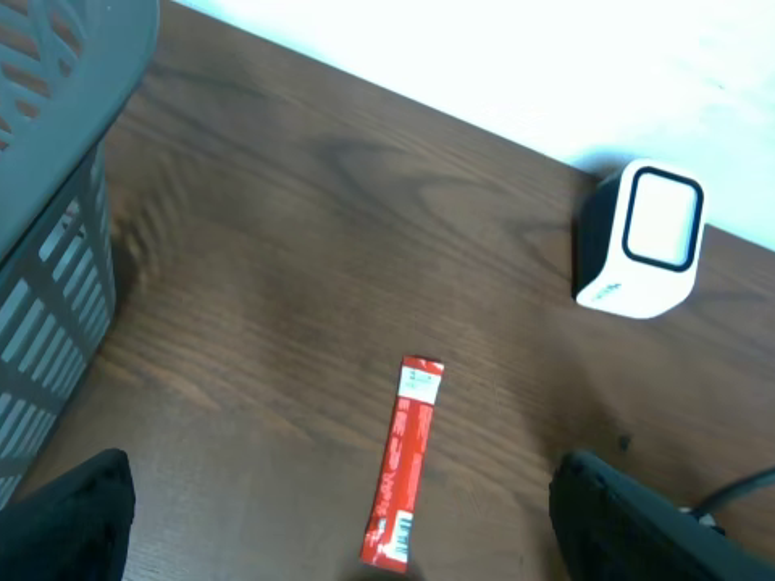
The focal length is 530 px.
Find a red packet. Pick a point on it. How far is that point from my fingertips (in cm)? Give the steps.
Where the fingertips would meet: pixel (335, 476), depth ≈ 9.5 cm
Red packet: pixel (386, 543), depth ≈ 37.9 cm
Forward = object depth − fingertip depth = 37.9 − 9.5 = 28.4 cm
Right of the fingertips ≈ 3.4 cm
Down from the fingertips ≈ 14.9 cm
Total distance = √(forward² + right² + down²) = √(28.4² + 3.4² + 14.9²) = 32.3 cm
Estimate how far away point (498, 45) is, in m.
0.463
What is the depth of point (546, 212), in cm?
52.6
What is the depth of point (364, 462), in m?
0.400
